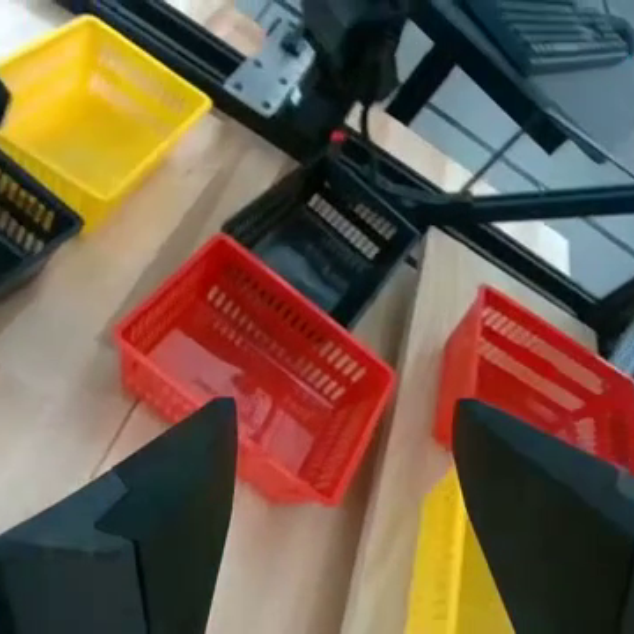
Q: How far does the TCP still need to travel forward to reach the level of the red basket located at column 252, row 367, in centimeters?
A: 26.6 centimeters
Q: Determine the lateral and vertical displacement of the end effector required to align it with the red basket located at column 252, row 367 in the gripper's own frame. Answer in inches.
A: left by 1.6 inches; down by 4.3 inches
